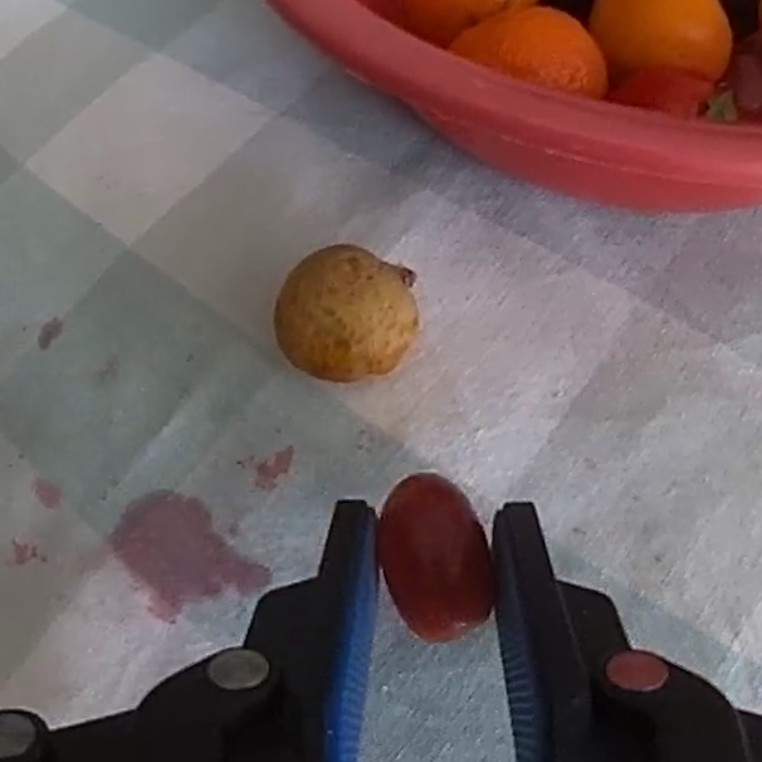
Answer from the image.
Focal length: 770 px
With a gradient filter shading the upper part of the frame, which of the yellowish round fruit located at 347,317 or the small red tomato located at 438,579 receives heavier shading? The yellowish round fruit.
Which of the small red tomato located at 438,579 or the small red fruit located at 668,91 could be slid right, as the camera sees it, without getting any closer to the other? The small red fruit.
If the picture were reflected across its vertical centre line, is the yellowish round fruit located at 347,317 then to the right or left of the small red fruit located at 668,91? Right.
